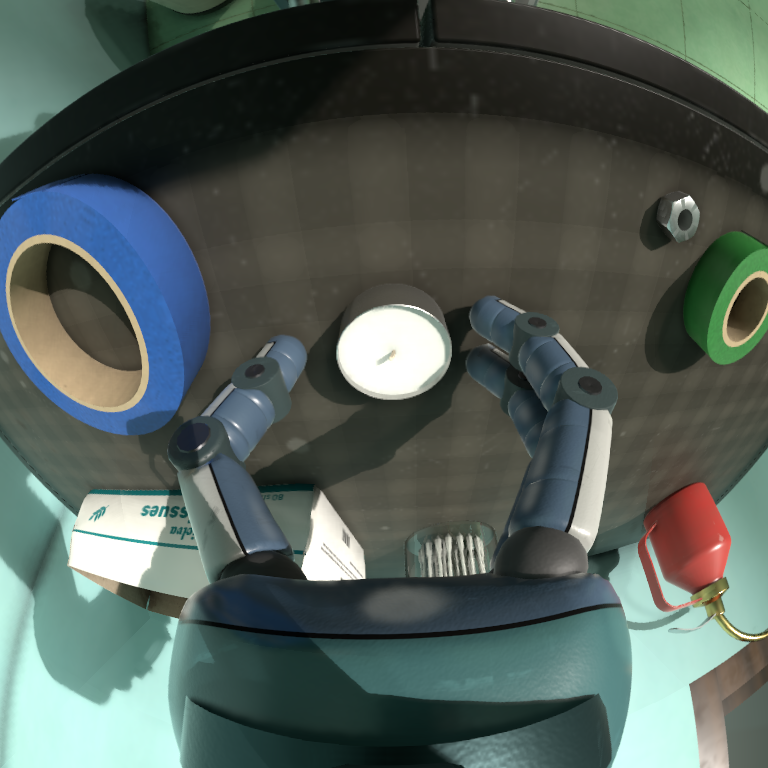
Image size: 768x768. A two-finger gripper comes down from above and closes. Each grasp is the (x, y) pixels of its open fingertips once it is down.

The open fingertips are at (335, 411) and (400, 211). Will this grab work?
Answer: Yes

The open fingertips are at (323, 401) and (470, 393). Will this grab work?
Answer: No

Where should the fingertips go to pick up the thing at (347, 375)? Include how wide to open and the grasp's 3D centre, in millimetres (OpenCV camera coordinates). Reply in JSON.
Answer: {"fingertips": [[309, 342], [477, 332]], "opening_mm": 61, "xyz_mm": [3, -17, 122]}

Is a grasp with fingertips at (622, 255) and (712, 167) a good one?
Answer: Yes

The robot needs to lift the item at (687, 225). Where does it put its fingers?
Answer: [[658, 261], [687, 166]]

